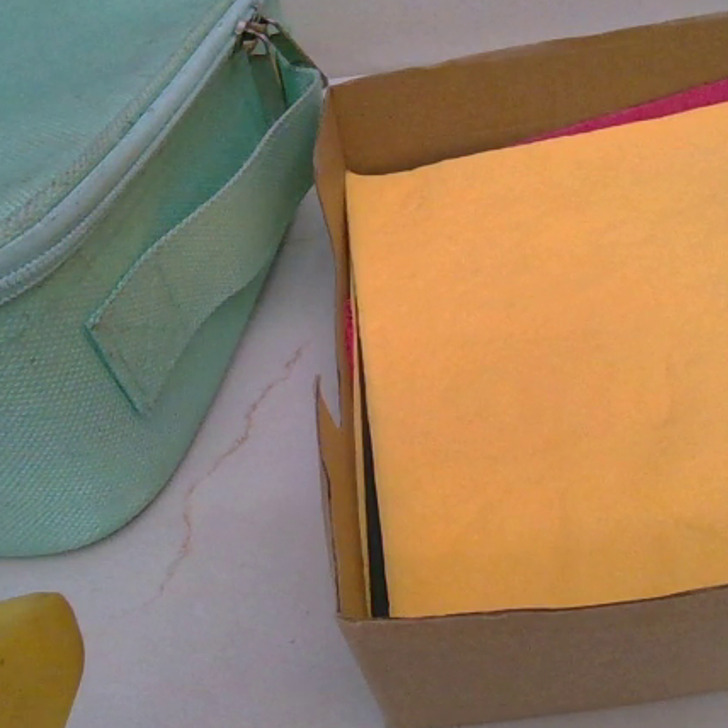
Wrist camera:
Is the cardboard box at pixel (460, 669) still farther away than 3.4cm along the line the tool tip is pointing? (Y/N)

N

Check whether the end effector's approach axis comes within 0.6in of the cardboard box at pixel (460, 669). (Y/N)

N

